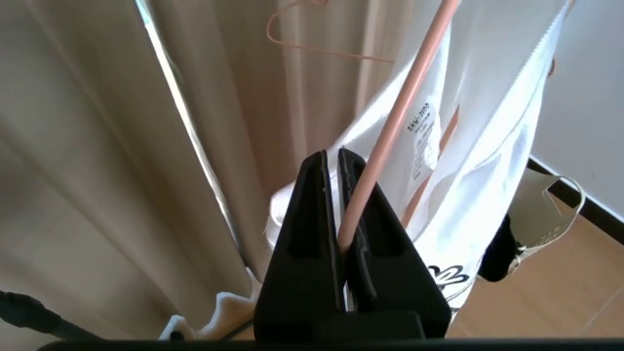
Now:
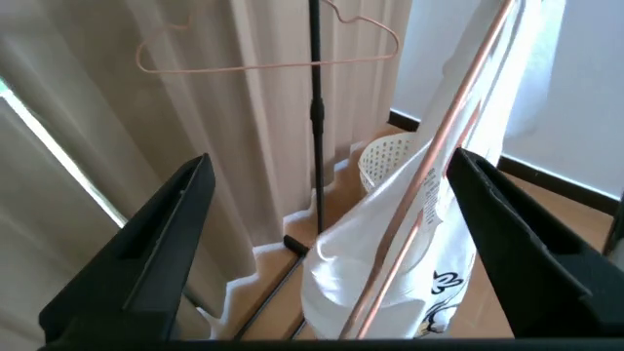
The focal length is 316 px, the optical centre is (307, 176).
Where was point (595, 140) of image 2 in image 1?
out of view
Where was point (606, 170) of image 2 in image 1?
out of view
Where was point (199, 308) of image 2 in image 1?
[248, 269]
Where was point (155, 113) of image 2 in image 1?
[266, 81]
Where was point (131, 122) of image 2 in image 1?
[243, 84]
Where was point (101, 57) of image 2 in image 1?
[236, 18]
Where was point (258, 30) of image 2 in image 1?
[387, 20]
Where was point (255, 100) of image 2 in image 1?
[361, 90]
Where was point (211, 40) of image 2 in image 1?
[338, 21]
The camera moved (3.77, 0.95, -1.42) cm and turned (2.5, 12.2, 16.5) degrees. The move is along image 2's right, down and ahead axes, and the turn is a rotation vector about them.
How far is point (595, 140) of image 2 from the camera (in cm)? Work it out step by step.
Same point in image 1: out of view, so can't triangulate
Depth ≈ 127.1 cm
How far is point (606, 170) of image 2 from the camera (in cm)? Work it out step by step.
Same point in image 1: out of view, so can't triangulate
Depth ≈ 131.2 cm
